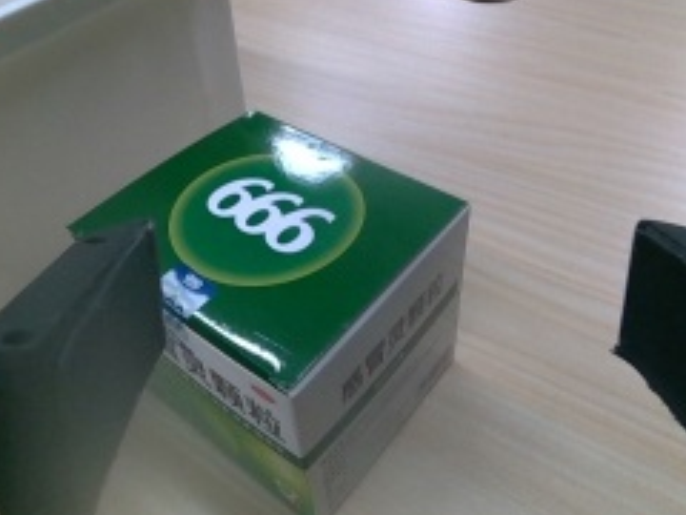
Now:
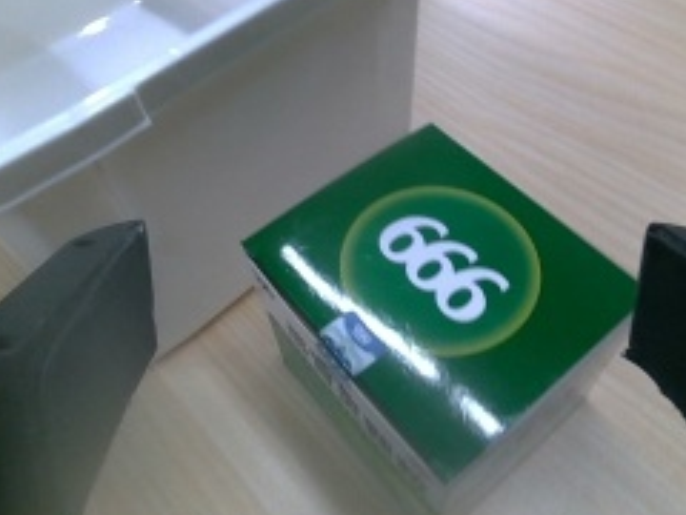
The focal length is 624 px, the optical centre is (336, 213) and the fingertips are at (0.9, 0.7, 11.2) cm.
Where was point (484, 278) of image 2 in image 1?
[311, 216]
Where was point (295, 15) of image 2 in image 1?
[96, 0]
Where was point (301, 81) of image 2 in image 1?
[118, 77]
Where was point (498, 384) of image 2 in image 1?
[332, 297]
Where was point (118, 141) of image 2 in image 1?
out of view
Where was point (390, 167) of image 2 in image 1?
[214, 146]
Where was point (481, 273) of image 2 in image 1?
[308, 212]
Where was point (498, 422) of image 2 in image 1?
[336, 327]
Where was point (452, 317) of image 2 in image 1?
[282, 251]
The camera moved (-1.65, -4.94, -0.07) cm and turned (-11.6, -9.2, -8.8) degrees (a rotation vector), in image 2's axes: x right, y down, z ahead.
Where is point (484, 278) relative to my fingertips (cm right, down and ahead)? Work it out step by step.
Match in image 1: (311, 216)
Lens distortion: small
Without the rotation = (311, 216) rotated by (11.6, 9.2, 8.8) degrees = (422, 92)
Shift in y = 92 − 278 = -186 px
Pixels from centre = 92 − 213 = -121 px
Depth = (focal length × move down − pixels from centre × move ahead) / shift = (624 × (-4.94) − (-121) × (-0.07)) / (-186) = (-3082.56 − 8.47) / (-186) = -3091.03 / (-186) = 16.6 cm
Right of the camera = (x − centre x) × depth / focal length = (484 − 336) × 16.6 / 624 = 3.9 cm
Down from the camera = (y − centre y) × depth / focal length = (278 − 213) × 16.6 / 624 = 1.7 cm
From the fingertips = (right, down, depth) − fingertips = (3.9, 1.7, 16.6) − (0.9, 0.7, 11.2) = (3.0, 1.0, 5.4) cm
Would closing now pinch that exact spot? no
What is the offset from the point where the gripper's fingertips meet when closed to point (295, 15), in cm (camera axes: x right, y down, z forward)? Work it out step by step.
Match in image 1: (96, 0)
Lens distortion: small
Without the rotation = (96, 0) rotated by (11.6, 9.2, 8.8) degrees = (234, -169)
Shift in y = -169 − 15 = -184 px
Pixels from centre = -169 − 213 = -382 px
Depth = (focal length × move down − pixels from centre × move ahead) / shift = (624 × (-4.94) − (-382) × (-0.07)) / (-184) = (-3082.56 − 26.74) / (-184) = -3109.3 / (-184) = 16.9 cm
Right of the camera = (x − centre x) × depth / focal length = (295 − 336) × 16.9 / 624 = -1.1 cm
Down from the camera = (y − centre y) × depth / focal length = (15 − 213) × 16.9 / 624 = -5.4 cm
From the fingertips = (right, down, depth) − fingertips = (-1.1, -5.4, 16.9) − (0.9, 0.7, 11.2) = (-2.0, -6.1, 5.7) cm
Would closing now pinch that exact spot? no
